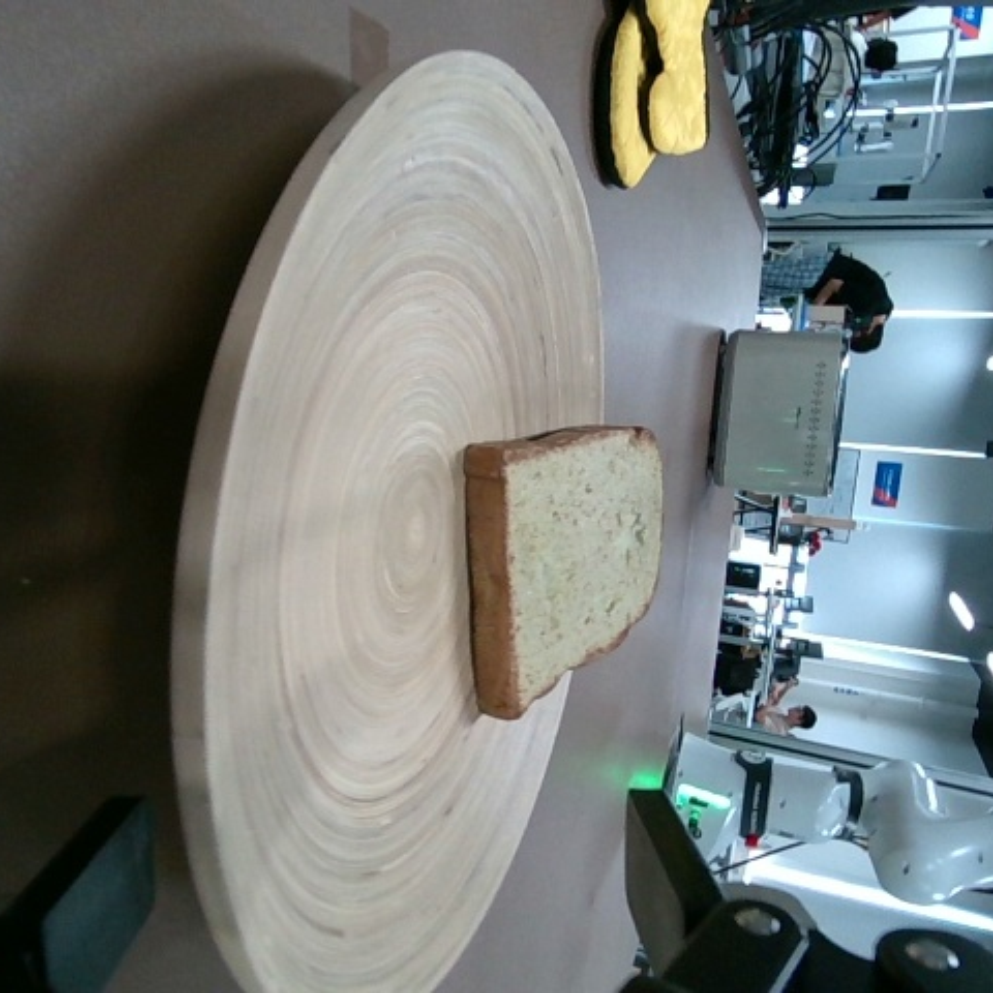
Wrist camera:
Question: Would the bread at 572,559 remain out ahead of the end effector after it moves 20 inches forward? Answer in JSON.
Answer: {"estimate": false}

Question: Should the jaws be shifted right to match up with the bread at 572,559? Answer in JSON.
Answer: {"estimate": true}

